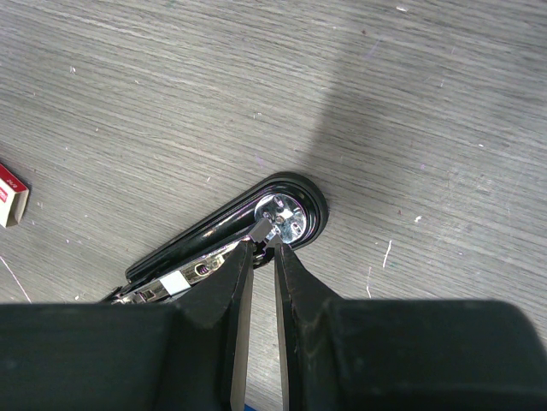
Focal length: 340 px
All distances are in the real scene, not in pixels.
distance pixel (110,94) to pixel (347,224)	15.4 cm
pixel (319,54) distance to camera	14.8 cm
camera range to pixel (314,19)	14.3 cm
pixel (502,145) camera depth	13.8 cm
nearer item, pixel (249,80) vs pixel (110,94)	pixel (249,80)
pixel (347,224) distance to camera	17.5 cm
